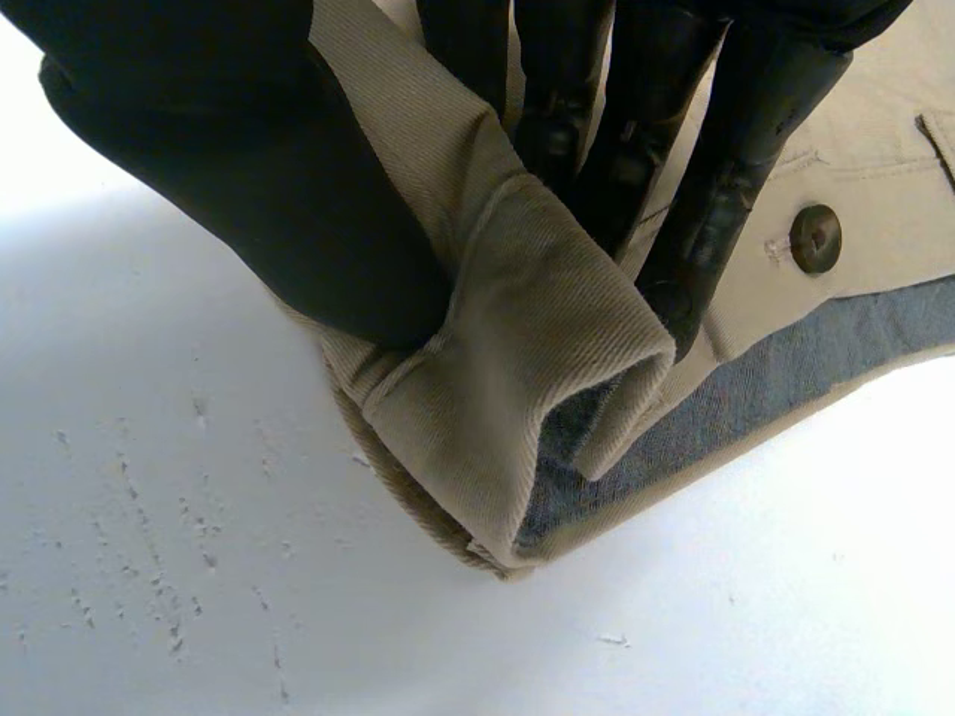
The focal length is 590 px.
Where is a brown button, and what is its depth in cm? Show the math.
Pixel: (813, 234)
Endpoints: (791, 240), (840, 240)
Size in the image = 840 - 791 = 49 px
Actual size ≈ 1.4 cm
Distance = focal length · actual size / size in the image = 590 · 1.4 / 49 = 16.9 cm
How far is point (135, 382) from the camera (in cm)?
10.8
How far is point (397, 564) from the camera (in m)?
0.114
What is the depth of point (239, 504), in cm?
10.8
